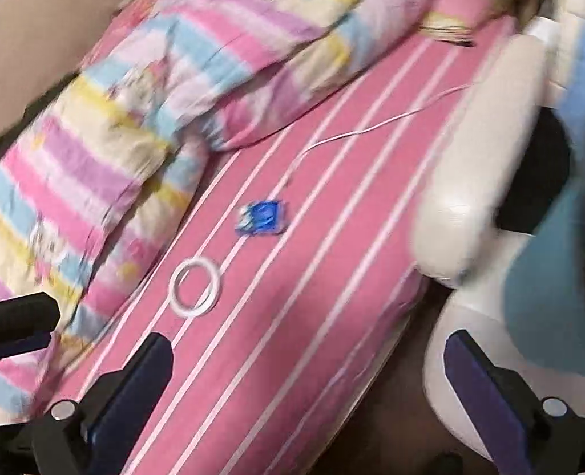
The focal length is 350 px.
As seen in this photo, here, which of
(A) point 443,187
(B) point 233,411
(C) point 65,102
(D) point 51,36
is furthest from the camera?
(D) point 51,36

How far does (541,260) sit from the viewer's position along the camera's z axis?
280 millimetres

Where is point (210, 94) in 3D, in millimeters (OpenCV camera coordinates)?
(-136, -233, 534)

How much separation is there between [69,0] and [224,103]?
4.974 feet

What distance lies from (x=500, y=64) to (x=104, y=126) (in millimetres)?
590

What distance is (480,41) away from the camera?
57.7 cm

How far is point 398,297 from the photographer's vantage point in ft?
1.627

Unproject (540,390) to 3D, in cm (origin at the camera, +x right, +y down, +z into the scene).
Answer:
(33.1, 20.6, 35.3)

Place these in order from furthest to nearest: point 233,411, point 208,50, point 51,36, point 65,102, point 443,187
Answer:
1. point 51,36
2. point 65,102
3. point 208,50
4. point 233,411
5. point 443,187

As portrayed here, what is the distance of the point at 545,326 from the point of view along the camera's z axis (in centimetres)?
27.7

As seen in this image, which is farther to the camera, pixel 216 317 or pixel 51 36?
pixel 51 36

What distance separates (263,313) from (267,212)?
156mm

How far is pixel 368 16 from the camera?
56.0cm

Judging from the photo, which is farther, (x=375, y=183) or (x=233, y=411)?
(x=375, y=183)

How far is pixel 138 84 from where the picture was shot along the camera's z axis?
20.81 inches

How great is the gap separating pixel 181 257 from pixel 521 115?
0.555 meters

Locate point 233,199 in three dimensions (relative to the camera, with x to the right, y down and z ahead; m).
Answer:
(-0.104, -0.067, 0.615)

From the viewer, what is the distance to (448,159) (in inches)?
11.77

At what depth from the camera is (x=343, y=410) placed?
62.6cm

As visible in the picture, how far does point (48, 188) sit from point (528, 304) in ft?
2.453

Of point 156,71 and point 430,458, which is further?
point 430,458

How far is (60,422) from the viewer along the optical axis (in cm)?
6.5

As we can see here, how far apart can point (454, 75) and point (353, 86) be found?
0.647 ft
